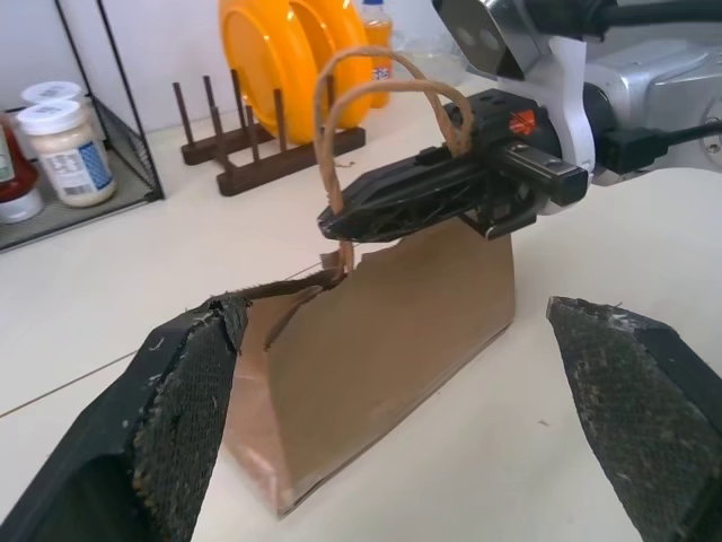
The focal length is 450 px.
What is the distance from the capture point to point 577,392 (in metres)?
0.092

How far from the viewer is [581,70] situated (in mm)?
183

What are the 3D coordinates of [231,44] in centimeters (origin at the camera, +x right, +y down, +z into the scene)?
(-14.6, -26.6, 50.7)

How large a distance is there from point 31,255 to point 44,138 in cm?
11.5

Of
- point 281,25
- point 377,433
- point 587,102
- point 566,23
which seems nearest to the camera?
point 566,23

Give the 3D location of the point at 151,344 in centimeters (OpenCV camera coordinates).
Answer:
(-3.4, 1.1, 7.4)

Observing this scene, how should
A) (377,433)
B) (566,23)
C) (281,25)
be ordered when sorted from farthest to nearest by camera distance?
1. (281,25)
2. (377,433)
3. (566,23)

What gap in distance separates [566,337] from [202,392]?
75 mm

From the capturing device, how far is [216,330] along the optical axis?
0.086m

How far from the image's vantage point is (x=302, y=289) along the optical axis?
0.588ft

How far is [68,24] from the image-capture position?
20.24 inches

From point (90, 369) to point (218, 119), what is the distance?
0.344 m

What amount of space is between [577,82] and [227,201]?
37.9 centimetres

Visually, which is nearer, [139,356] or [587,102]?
[139,356]

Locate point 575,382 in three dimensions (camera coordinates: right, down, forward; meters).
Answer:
(0.045, 0.022, 0.092)

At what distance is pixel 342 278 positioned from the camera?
19.3cm

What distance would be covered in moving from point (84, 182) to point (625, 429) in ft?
1.723

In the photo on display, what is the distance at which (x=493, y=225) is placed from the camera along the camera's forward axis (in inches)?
8.20

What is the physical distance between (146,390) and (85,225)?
18.69 inches

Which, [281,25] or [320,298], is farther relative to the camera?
[281,25]

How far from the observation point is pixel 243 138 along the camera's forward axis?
1.872 feet

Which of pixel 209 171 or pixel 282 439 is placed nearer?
pixel 282 439

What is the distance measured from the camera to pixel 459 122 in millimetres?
193
